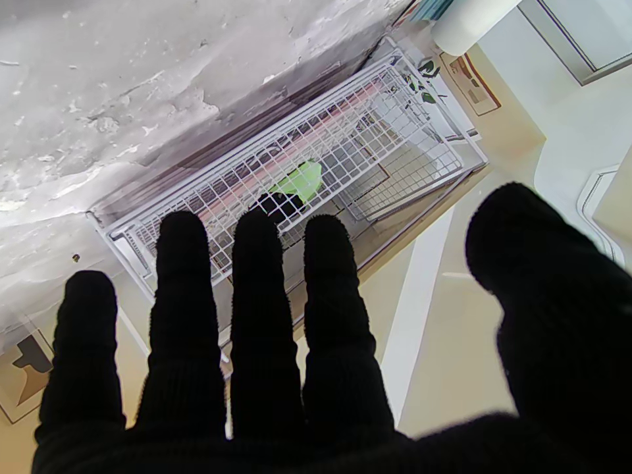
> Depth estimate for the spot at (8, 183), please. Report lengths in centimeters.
17.6 centimetres
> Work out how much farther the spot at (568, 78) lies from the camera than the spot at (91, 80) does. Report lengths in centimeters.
65.3 centimetres
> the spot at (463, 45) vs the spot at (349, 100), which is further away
the spot at (463, 45)
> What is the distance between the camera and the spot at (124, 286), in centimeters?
51.6 centimetres
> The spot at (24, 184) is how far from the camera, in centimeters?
18.6 centimetres
